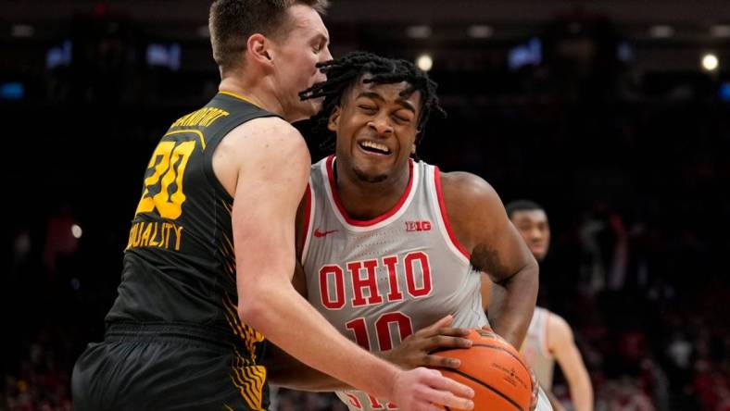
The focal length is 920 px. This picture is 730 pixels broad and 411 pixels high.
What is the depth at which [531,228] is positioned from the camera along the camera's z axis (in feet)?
19.4

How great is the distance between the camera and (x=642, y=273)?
524 inches

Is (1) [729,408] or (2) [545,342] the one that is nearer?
(2) [545,342]

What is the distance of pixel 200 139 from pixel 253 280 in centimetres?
51

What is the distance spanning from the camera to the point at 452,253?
3113mm

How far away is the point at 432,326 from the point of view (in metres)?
2.71

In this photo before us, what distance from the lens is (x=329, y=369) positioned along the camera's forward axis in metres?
2.29

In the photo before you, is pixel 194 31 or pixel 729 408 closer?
pixel 729 408

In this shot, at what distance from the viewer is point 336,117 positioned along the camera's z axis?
317 cm

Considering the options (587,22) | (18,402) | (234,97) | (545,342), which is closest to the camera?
(234,97)

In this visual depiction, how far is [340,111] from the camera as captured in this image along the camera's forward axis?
3.12 metres

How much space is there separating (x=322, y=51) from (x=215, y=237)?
84cm

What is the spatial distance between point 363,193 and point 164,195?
2.58ft

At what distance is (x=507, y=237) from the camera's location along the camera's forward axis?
3.29 metres

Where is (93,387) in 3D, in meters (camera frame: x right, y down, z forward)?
(-0.73, 0.49, 2.46)

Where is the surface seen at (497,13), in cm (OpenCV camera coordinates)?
(241, -352, 1675)

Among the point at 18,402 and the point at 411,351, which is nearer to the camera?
the point at 411,351

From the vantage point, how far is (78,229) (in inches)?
507

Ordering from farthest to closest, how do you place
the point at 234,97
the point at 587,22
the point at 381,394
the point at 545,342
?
the point at 587,22
the point at 545,342
the point at 234,97
the point at 381,394

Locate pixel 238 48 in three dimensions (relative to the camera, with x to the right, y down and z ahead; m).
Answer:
(-0.40, -0.49, 2.88)

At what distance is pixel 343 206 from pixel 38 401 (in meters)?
7.47

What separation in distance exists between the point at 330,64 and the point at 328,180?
433 millimetres

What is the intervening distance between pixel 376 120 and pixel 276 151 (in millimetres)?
615
